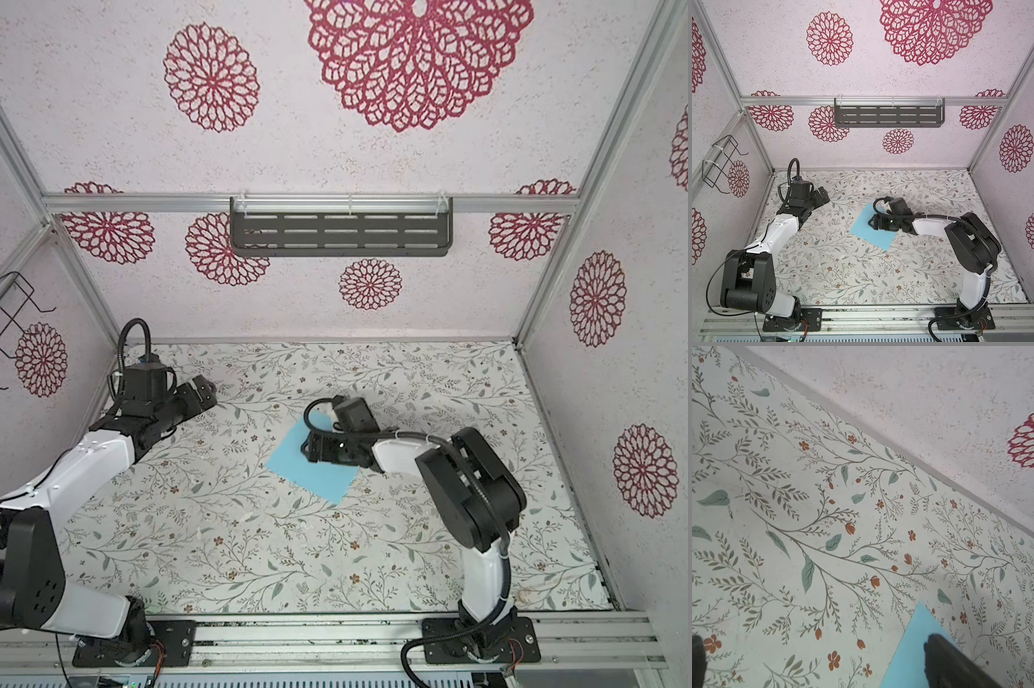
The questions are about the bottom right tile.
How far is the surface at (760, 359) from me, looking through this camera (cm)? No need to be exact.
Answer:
33
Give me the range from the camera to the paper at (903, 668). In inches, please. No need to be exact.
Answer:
12
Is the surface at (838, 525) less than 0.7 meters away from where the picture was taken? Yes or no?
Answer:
Yes.
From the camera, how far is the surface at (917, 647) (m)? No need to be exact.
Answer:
0.33
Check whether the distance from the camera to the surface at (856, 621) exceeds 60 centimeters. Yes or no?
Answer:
No.
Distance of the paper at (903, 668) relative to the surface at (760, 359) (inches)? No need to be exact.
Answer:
18
